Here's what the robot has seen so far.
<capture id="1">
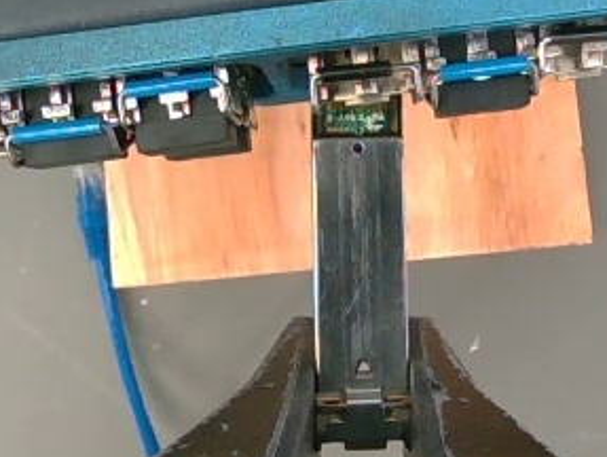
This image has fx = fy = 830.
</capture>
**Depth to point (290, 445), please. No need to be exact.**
0.09 m.

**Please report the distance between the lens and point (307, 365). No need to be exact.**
0.12 m.

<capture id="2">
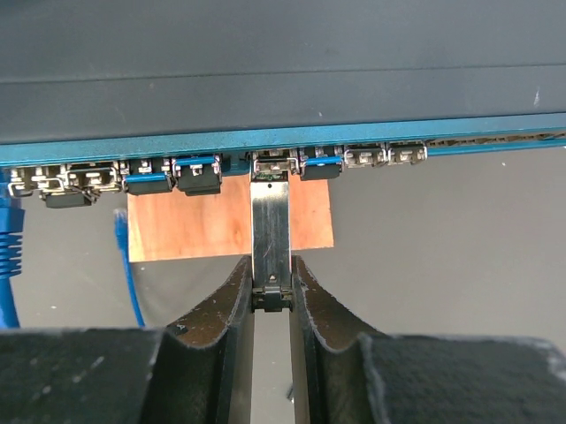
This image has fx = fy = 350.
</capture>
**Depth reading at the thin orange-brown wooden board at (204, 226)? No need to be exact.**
0.38 m.

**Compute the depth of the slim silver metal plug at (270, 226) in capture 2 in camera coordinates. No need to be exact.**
0.12 m.

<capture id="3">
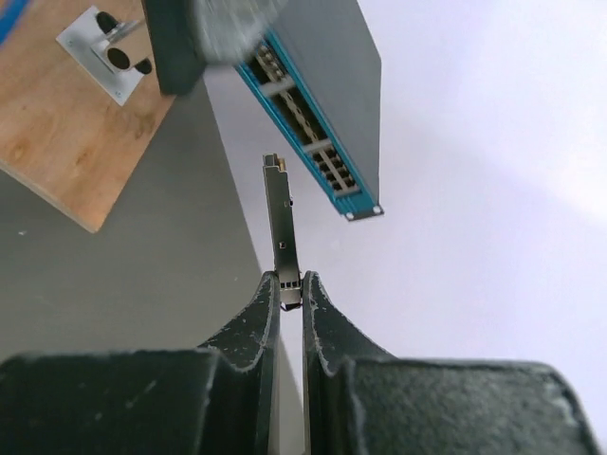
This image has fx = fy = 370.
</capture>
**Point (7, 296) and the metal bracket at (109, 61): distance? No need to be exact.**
0.32 m.

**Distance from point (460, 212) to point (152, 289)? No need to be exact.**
0.47 m.

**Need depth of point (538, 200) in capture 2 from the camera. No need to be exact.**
0.47 m.

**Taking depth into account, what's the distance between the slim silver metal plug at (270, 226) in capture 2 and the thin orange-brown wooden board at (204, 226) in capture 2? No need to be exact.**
0.27 m.

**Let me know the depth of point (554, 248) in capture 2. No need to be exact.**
0.46 m.

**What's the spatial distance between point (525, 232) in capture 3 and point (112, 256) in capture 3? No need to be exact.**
0.58 m.

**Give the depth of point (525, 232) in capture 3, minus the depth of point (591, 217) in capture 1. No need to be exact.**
0.18 m.

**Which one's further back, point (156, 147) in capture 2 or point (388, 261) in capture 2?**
Point (388, 261) in capture 2.

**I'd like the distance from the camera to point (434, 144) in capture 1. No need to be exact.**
0.38 m.

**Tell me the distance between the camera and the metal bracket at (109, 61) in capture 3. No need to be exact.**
0.49 m.

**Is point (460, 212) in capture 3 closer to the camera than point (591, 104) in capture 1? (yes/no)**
No.

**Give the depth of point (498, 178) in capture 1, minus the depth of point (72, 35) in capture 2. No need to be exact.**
0.29 m.

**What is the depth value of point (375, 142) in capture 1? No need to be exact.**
0.12 m.

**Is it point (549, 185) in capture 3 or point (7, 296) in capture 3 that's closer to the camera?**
Point (7, 296) in capture 3.

